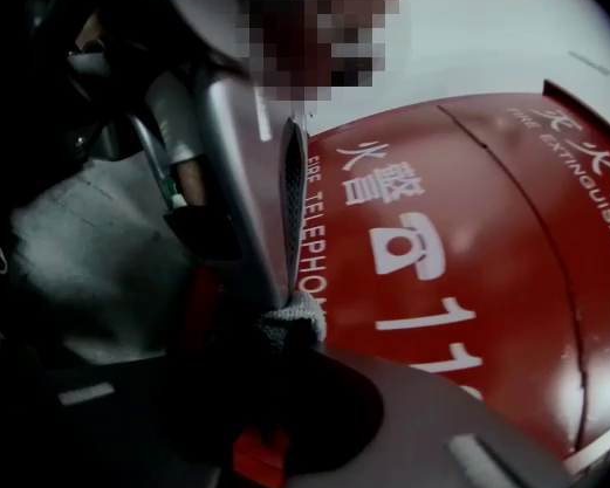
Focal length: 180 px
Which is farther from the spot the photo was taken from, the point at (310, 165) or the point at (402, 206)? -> point at (310, 165)
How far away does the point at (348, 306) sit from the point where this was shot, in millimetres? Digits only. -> 104
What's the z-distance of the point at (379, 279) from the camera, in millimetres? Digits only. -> 104
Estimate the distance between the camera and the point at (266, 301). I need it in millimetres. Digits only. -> 88
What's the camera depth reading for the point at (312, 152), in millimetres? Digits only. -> 205
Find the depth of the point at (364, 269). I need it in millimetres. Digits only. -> 111
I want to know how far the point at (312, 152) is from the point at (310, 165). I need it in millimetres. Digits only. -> 26
